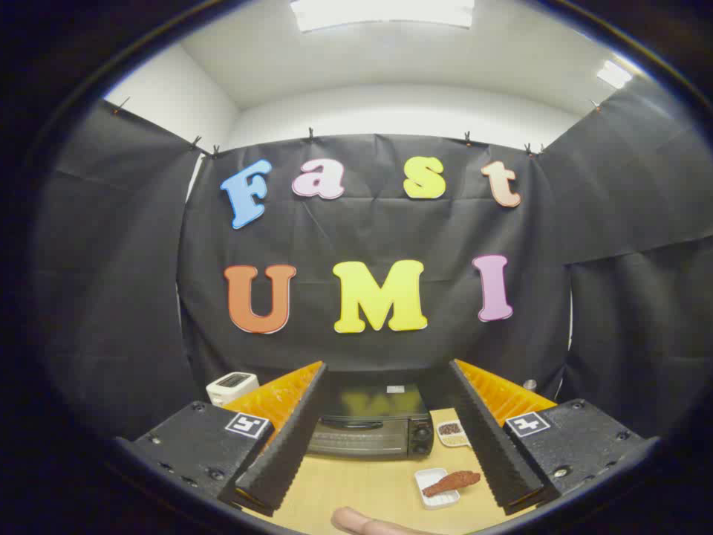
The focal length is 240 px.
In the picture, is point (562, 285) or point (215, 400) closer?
point (215, 400)

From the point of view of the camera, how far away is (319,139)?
3.433 feet

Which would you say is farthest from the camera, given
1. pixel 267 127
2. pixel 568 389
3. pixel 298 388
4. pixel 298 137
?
pixel 267 127

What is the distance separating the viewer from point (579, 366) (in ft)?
1.985

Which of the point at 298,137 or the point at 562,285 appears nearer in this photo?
the point at 562,285

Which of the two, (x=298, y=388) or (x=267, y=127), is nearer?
(x=298, y=388)

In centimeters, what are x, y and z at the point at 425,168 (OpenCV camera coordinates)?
(30.6, -53.1, 98.6)

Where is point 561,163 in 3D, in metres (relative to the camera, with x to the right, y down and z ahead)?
(1.004, -0.631, 0.748)

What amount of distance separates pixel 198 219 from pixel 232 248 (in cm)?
29.2

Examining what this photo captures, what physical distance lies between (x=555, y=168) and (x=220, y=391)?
181.9cm

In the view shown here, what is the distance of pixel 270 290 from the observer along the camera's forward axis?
897 millimetres

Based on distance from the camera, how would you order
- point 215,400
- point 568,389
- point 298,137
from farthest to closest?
point 298,137 → point 568,389 → point 215,400

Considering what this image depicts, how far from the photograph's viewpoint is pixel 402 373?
2.605 ft

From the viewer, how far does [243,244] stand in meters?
0.940

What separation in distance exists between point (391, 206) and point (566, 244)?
86.3 centimetres

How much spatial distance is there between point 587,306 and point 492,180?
815 mm

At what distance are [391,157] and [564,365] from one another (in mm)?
1441

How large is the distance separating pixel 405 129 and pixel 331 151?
1.498 feet

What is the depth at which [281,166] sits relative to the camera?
1020 millimetres

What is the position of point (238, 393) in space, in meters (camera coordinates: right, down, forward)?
(-0.402, 0.456, 0.597)

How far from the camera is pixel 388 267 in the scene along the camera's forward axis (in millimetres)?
907

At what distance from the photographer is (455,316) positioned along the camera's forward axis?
0.827 metres

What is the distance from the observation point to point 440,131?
42.81 inches
